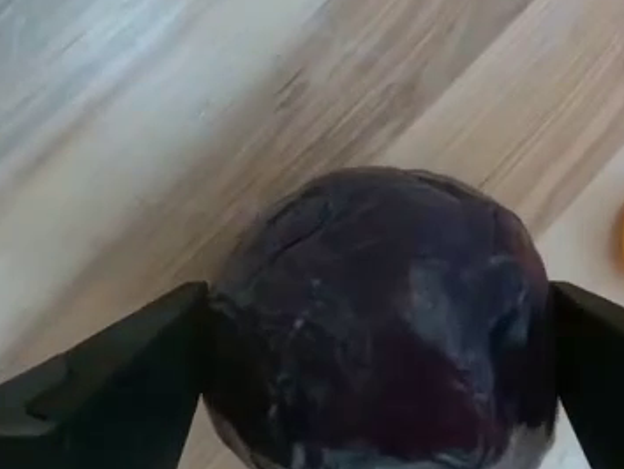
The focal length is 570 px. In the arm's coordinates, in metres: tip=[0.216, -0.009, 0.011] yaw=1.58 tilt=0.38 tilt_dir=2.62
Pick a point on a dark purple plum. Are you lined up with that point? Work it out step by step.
Dark purple plum: at (379, 339)
Going straight down, the gripper lands at: (386, 308)
Error right in the picture ≈ -0.008 m
Error up in the picture ≈ 0.000 m
Picture right, in the arm's axes = (cos(yaw), sin(yaw)) = (cos(1.58), sin(1.58)) = (-0.009, 1.000)
Picture up, in the arm's axes = (-sin(yaw), cos(yaw)) = (-1.000, -0.009)
Move = error right * picture right + error up * picture up = -0.008 * (-0.009, 1.000) + 0.000 * (-1.000, -0.009) = (0.000, -0.008) m
New position = tip + move = (0.216, -0.009) + (0.000, -0.008) = (0.216, -0.017) m
Distance to move = sqrt(0.000^2 + (-0.008)^2) = 0.008 m
Lined up (within 0.02 m)? 0.008 < 0.02, so yes
